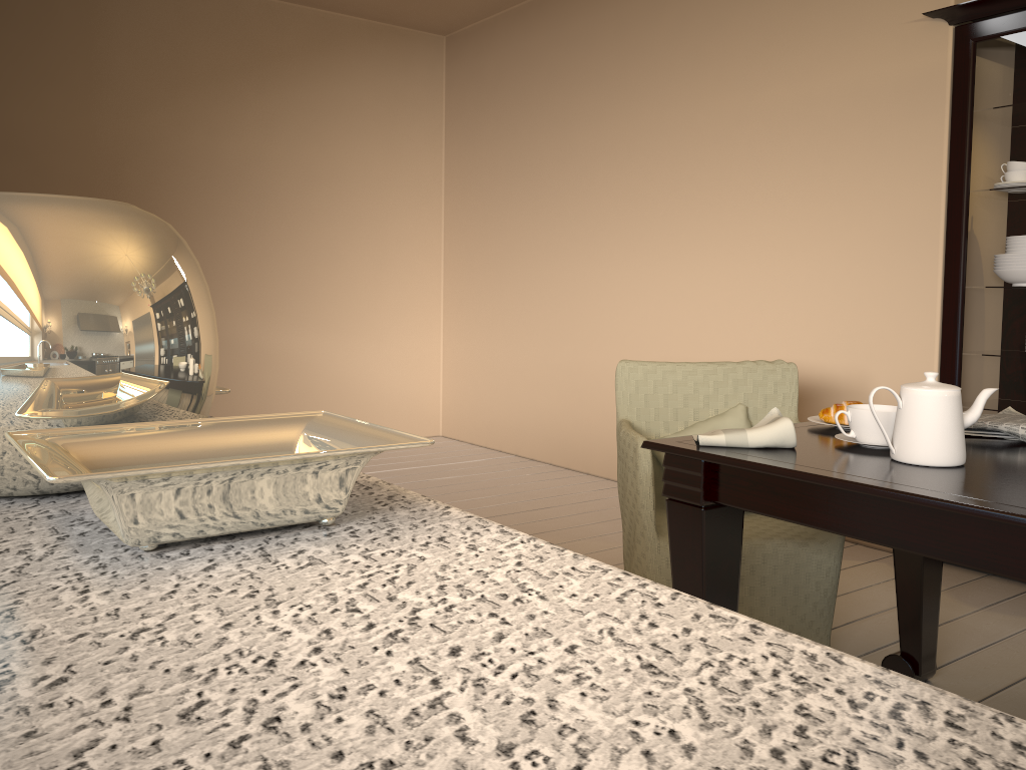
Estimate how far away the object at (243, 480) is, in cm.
50.6
